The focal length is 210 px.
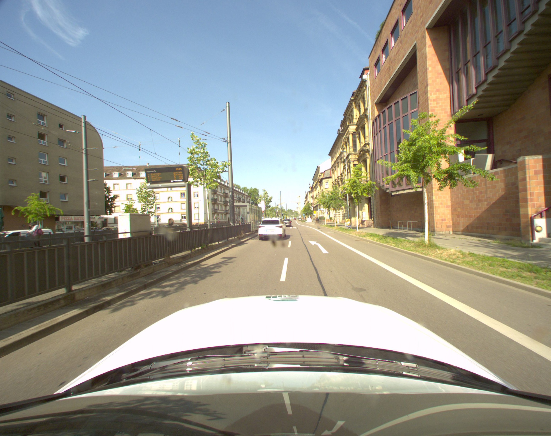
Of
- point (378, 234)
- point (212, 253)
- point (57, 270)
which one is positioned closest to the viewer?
point (57, 270)

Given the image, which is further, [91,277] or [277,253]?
[277,253]

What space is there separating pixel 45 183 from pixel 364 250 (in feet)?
139

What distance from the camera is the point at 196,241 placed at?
8.45 metres

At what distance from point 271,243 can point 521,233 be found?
11.0 m

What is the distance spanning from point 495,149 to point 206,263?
17.5 m

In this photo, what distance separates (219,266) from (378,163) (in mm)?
8535

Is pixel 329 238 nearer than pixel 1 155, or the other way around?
pixel 329 238

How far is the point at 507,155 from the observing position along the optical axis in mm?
11769

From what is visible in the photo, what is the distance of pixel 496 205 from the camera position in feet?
32.6

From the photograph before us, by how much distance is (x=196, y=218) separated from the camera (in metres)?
60.6

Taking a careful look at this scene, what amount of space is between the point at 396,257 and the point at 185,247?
7.81m

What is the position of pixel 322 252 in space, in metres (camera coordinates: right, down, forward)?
(1.88, 1.54, 8.98)

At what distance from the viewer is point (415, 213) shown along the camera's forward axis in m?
16.7

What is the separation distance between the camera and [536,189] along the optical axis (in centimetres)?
767

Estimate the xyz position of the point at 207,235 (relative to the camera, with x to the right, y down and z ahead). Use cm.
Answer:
(-329, 86, 939)

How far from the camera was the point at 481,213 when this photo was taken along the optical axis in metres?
10.8

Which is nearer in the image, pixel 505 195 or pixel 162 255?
pixel 162 255

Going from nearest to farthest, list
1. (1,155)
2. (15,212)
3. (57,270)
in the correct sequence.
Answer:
(57,270)
(1,155)
(15,212)

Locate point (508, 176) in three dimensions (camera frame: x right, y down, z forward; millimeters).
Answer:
(10316, -1773, 9280)

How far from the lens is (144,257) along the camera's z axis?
17.8 ft

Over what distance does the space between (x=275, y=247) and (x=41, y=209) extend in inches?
1187

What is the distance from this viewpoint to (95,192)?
36.4m
